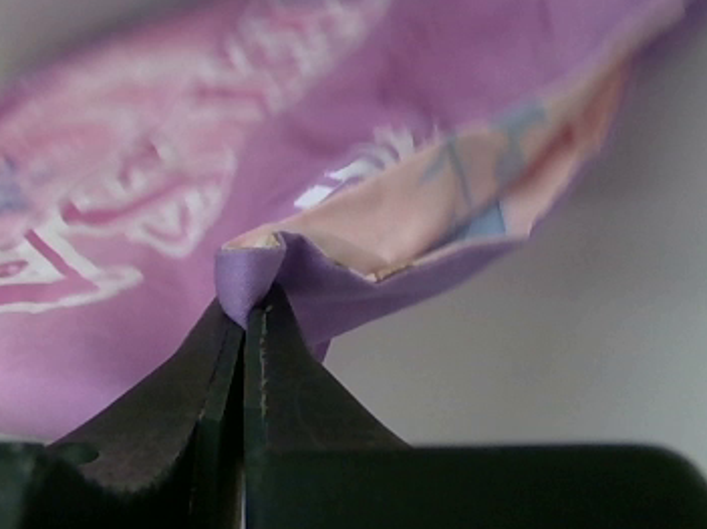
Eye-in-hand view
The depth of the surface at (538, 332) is 39.9 centimeters.
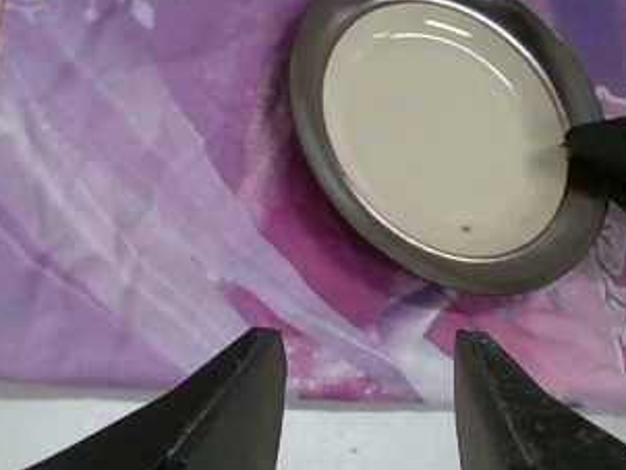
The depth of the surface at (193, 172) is 42.1 centimeters.
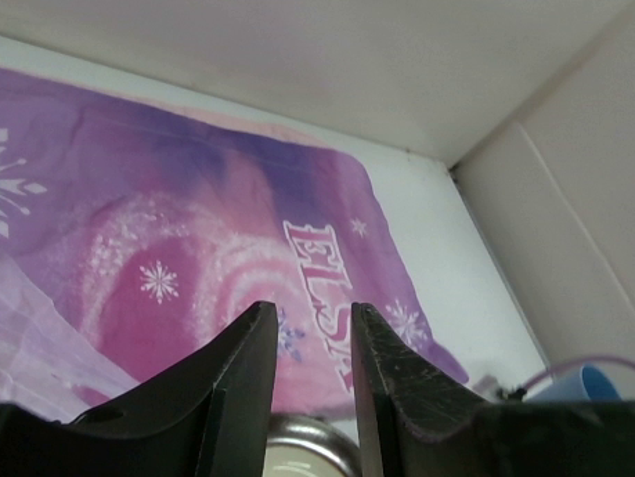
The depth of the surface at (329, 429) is 52.9 centimeters.
